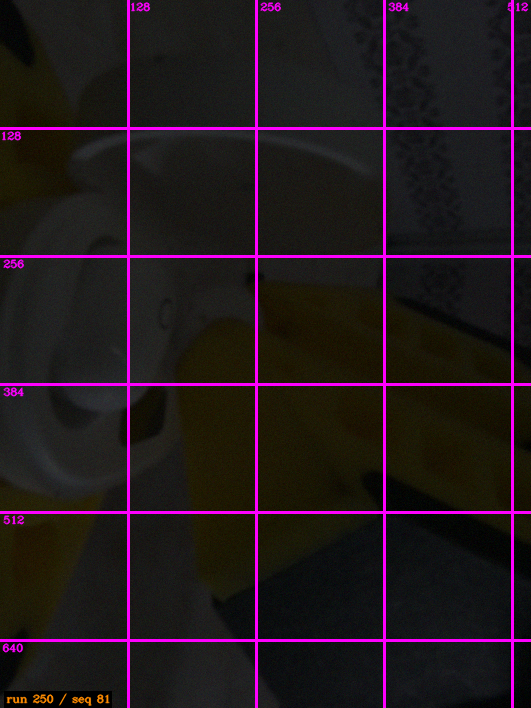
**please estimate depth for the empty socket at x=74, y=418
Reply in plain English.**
In camera coordinates, the empty socket at x=74, y=418 has a depth of 6.0 centimeters.

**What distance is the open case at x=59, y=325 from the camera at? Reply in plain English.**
The camera sees the open case at x=59, y=325 at a depth of 5.3 centimeters.

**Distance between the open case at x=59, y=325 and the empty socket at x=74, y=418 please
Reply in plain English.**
The Euclidean distance from the open case at x=59, y=325 to the empty socket at x=74, y=418 measures 1.3 centimeters.

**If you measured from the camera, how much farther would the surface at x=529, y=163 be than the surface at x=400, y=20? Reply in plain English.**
Compared with the surface at x=400, y=20, the surface at x=529, y=163 is farther from the lens by 12.5 centimeters.

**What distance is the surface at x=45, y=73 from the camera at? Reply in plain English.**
The scene depth at the surface at x=45, y=73 is 6.3 centimeters.

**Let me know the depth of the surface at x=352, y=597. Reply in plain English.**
The surface at x=352, y=597 has a depth from the camera of 6.4 centimeters.

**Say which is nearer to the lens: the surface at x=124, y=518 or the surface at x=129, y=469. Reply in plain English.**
Between the surface at x=129, y=469 and the surface at x=124, y=518, the nearer to the camera turns out to be the surface at x=129, y=469.

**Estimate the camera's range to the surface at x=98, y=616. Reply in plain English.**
The distance between the camera and the surface at x=98, y=616 comes out to 33.2 centimeters.

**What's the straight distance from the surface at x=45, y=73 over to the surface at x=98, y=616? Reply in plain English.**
From the surface at x=45, y=73 to the surface at x=98, y=616 it is 35.2 centimeters.

